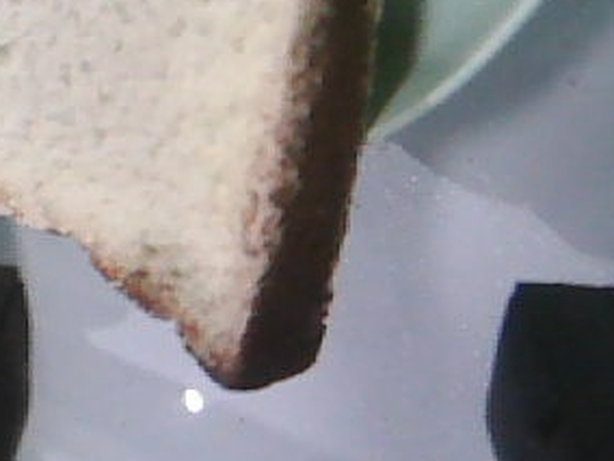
(1) Estimate the distance from the camera to point (504, 76). In cm, please.
Solution: 16.0 centimeters.
(2) Checking: how far is point (16, 293) from my camera right now? In cm, please.
Solution: 10.9 centimeters.
(3) I want to know how far point (349, 154) is from the camera. In cm, please.
Solution: 14.2 centimeters.
(4) Checking: how far is point (359, 431) from my camera right now? In cm, please.
Solution: 21.3 centimeters.
(5) Nearer to camera: point (223, 150), or point (481, 401)?
Solution: Point (223, 150).
(6) Find the distance between point (24, 148) and the camera. In cm, please.
Solution: 17.4 centimeters.
